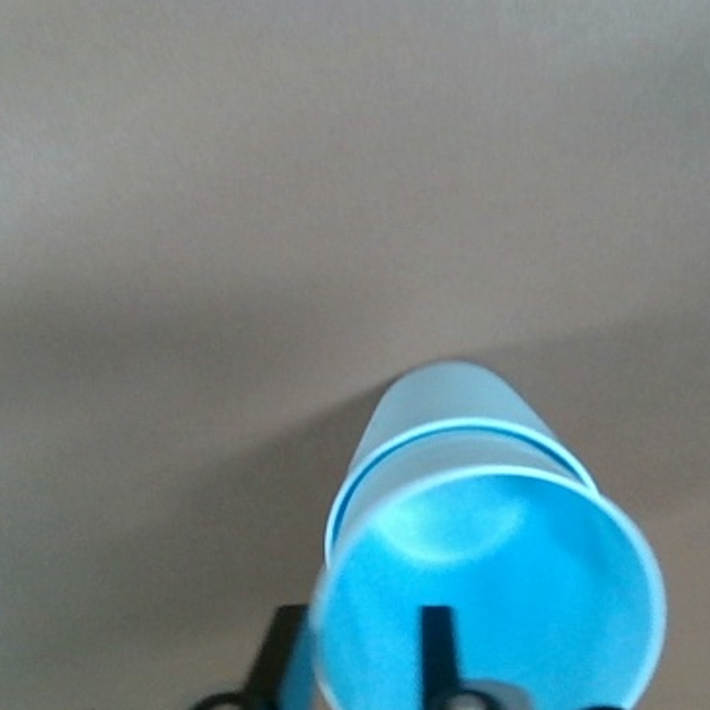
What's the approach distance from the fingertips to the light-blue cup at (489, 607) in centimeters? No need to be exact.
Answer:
6
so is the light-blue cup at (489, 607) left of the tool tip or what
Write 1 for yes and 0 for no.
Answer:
0
